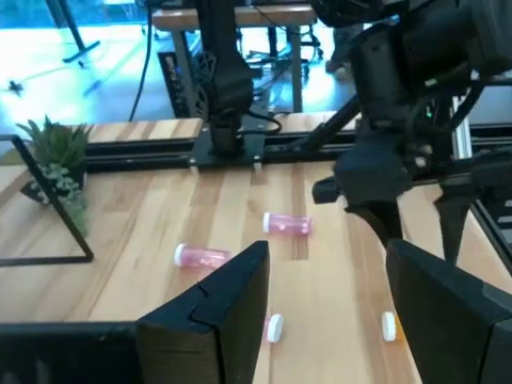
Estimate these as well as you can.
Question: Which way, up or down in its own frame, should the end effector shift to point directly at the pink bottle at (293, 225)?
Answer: down

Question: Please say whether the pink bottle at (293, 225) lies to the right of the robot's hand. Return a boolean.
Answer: False

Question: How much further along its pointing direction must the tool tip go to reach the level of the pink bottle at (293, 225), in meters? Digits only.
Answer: 0.320

